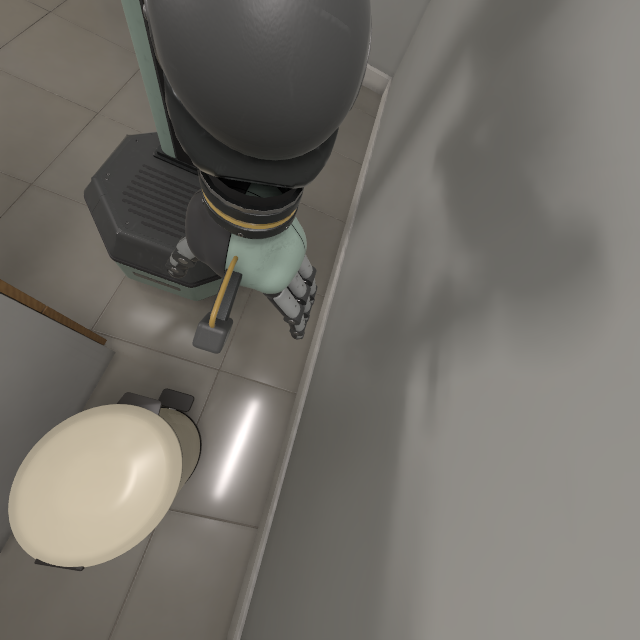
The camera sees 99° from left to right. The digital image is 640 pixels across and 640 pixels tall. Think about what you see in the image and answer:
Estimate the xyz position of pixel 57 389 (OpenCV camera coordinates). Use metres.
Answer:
(-0.618, 0.164, 0.642)

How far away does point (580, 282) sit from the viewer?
0.641ft

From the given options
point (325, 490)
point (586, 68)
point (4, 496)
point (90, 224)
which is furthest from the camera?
point (90, 224)

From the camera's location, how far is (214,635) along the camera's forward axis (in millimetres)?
715

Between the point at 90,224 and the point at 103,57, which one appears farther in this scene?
the point at 103,57

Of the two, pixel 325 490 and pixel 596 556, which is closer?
pixel 596 556

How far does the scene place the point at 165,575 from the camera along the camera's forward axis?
2.373ft

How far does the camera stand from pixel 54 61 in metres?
1.096

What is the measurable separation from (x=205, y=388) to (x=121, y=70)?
1416 millimetres

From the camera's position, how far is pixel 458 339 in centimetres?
29.5

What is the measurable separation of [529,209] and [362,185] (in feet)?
3.608

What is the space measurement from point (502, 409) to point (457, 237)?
0.238m

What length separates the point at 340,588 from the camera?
13.44 inches

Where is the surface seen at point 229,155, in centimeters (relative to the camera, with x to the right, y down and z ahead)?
(-4.3, -7.8, 12.9)

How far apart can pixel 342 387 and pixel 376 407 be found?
176 mm

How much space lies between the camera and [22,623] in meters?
0.628

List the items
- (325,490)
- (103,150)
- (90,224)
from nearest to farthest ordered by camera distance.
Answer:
(325,490), (90,224), (103,150)

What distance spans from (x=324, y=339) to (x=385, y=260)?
0.386m

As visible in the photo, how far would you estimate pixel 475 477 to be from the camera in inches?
8.67

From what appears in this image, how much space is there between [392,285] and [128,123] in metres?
1.311

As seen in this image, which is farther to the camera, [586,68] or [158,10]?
[586,68]

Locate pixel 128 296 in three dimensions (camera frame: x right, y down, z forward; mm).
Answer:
(-637, -78, 907)

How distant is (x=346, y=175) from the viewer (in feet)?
4.496
